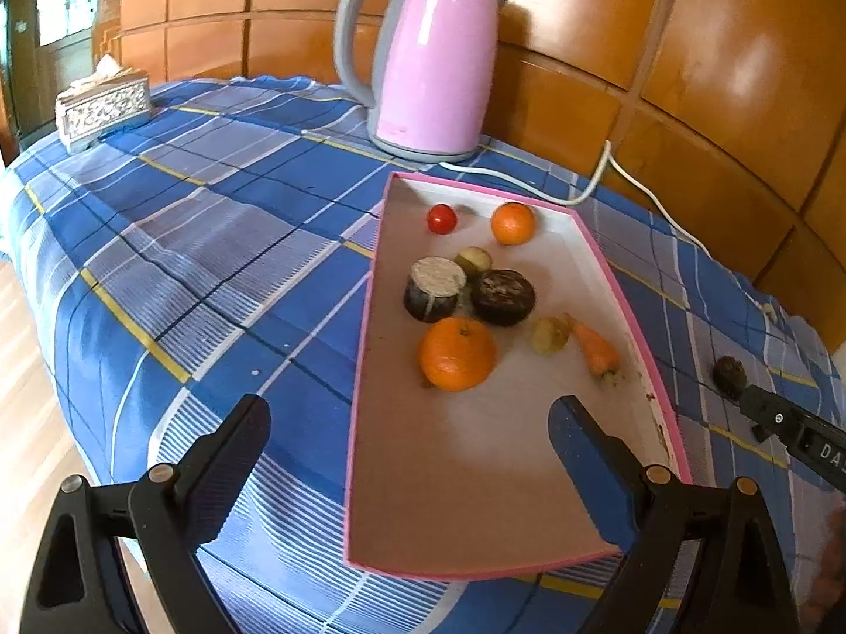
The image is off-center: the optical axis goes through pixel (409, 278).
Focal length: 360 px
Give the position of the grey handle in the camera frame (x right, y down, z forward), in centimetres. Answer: [-6.6, -27.9, 30.7]
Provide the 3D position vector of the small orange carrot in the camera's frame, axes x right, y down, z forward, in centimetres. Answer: [12.7, 3.8, 21.8]
